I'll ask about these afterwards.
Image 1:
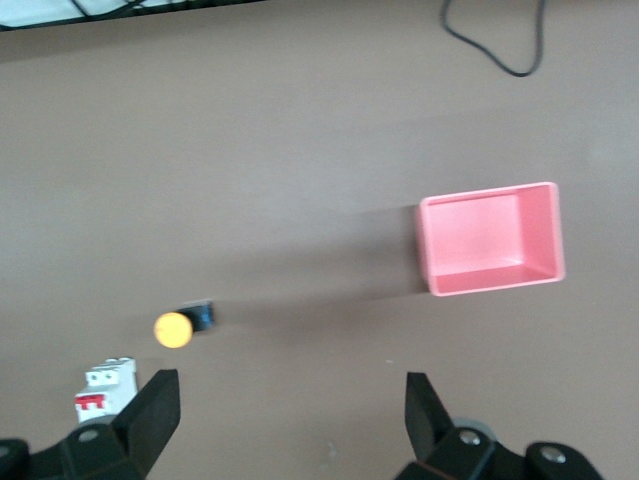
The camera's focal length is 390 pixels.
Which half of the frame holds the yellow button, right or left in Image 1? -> Left.
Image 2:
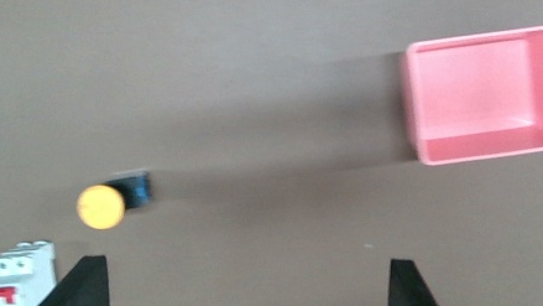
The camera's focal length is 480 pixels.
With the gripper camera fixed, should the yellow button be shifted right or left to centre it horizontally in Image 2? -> Right.
